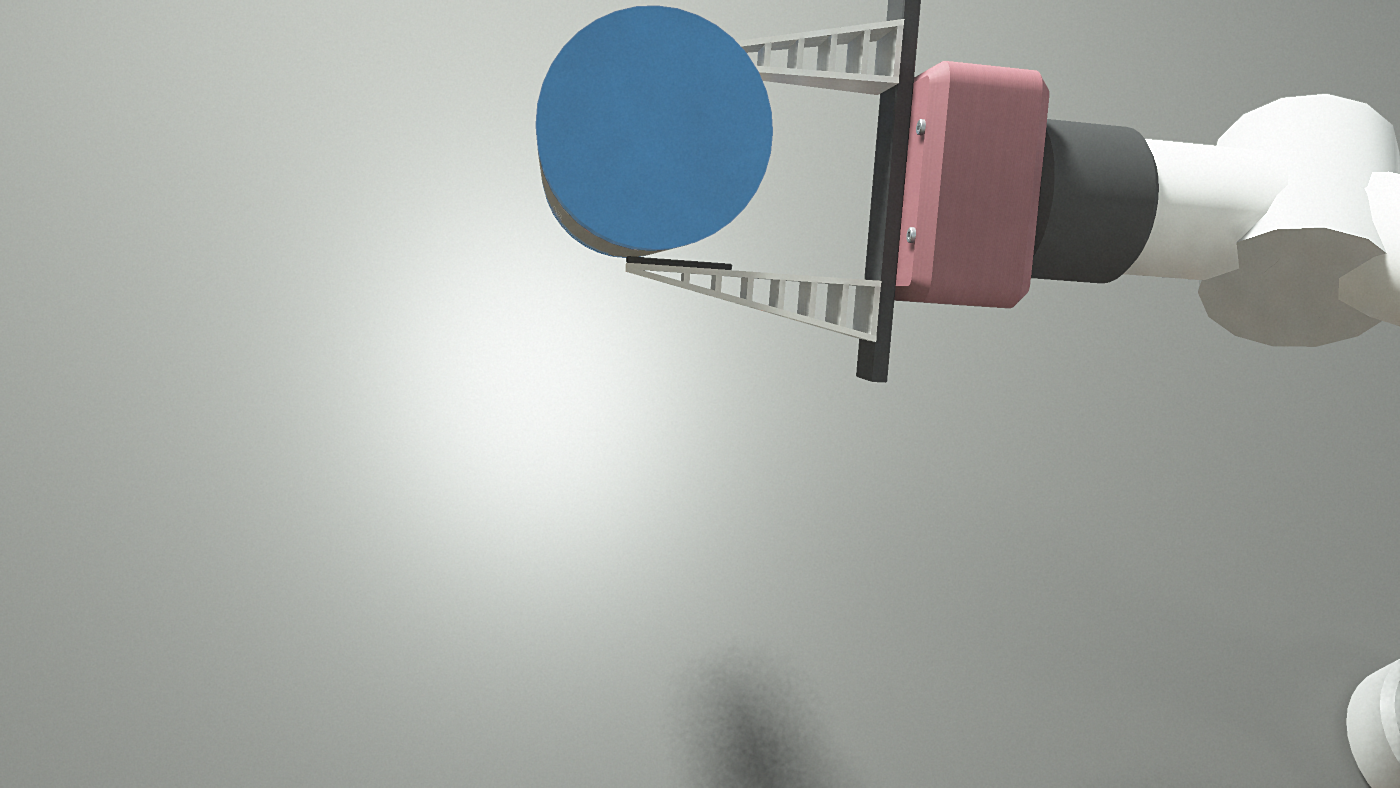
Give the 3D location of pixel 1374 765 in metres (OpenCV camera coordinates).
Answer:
(0.304, 0.168, 0.466)

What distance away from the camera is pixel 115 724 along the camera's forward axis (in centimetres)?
47.5

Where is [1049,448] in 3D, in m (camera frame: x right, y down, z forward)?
(0.192, 0.030, 0.567)

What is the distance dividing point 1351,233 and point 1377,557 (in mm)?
287

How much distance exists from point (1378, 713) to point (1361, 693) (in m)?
0.022

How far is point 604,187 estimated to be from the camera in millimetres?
257

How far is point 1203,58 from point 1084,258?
0.505 meters

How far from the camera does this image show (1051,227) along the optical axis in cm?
33.4

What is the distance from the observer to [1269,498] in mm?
554

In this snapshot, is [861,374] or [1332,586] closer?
[861,374]

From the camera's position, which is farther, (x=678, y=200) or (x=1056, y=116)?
(x=1056, y=116)

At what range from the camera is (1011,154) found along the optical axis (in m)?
0.326

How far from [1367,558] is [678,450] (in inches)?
14.32

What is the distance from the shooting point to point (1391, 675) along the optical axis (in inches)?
18.52

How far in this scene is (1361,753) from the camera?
473 millimetres

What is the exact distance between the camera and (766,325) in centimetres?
60.6

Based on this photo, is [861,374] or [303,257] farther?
[303,257]

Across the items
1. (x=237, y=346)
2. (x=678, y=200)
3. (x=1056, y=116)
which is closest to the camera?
(x=678, y=200)

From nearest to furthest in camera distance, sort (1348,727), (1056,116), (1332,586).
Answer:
(1348,727)
(1332,586)
(1056,116)

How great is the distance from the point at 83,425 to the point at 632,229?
43.9cm

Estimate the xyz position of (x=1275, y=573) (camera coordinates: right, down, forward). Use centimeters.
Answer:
(29.6, 9.2, 53.1)

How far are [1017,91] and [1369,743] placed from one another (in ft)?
1.165

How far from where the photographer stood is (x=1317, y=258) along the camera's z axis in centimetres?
34.1
